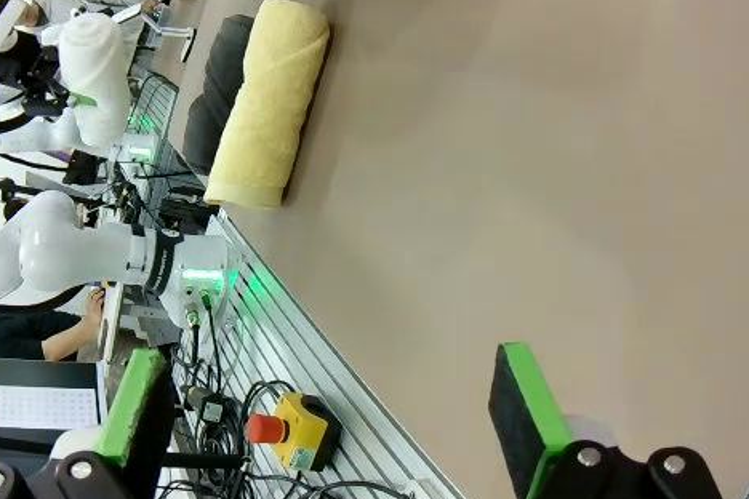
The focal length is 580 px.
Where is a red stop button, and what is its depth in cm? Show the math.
Position in the image: (269, 426)
Edges: (245, 428), (287, 428)
Apparent span = 287 − 245 = 42 px
True span ≈ 5.1 cm
Distance from the camera = focal length × true span / apparent span = 580 × 5.1 / 42 = 70.4 cm
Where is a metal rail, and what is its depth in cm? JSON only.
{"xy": [293, 378], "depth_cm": 81.6}
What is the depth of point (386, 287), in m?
0.421
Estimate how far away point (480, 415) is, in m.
0.315
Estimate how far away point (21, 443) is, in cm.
65.8
